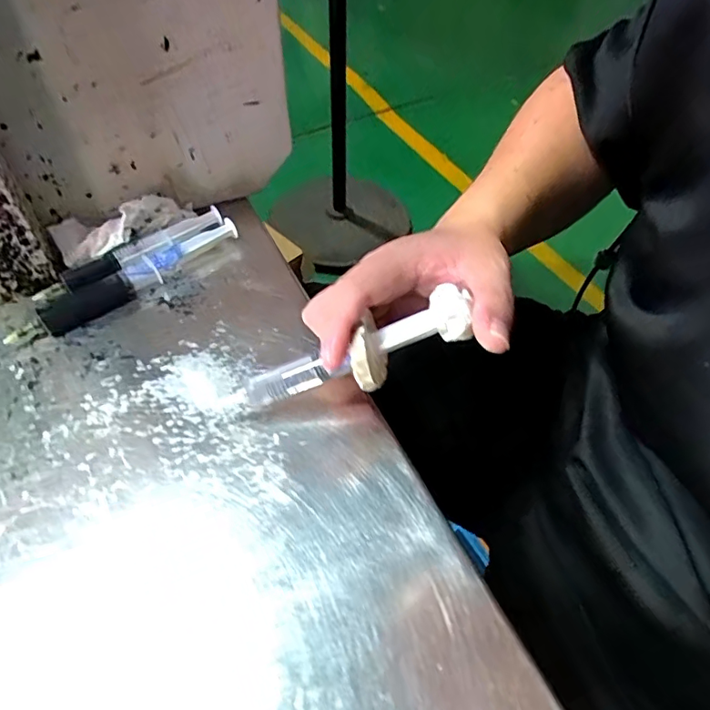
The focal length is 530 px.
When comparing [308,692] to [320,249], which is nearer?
[308,692]

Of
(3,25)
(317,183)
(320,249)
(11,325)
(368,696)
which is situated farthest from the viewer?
(320,249)

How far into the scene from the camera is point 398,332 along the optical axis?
27.1cm

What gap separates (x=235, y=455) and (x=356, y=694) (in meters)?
0.13

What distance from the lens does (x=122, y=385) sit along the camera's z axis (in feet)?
1.07

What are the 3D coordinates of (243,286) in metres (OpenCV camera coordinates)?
(-0.081, -0.050, 0.382)

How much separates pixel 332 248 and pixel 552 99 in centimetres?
131.8

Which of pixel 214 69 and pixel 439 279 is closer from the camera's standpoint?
pixel 439 279

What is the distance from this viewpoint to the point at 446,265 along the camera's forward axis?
276 millimetres

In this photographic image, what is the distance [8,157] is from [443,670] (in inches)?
15.50

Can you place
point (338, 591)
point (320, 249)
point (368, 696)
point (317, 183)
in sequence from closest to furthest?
point (368, 696) → point (338, 591) → point (317, 183) → point (320, 249)

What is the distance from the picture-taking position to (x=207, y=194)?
0.43 meters

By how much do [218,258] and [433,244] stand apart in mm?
199

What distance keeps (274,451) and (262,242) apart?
0.20m

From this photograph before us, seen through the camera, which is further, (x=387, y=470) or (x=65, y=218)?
(x=65, y=218)

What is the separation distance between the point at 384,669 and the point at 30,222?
336 millimetres

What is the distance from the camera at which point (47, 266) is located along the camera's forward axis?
1.196 ft

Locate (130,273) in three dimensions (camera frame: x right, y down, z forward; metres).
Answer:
(-0.156, -0.057, 0.367)

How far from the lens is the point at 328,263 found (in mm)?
1540

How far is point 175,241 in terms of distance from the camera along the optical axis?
387 mm

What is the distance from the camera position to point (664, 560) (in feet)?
0.88

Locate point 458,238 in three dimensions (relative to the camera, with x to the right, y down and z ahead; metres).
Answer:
(0.057, -0.065, 0.292)

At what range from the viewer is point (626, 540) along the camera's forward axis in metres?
0.28
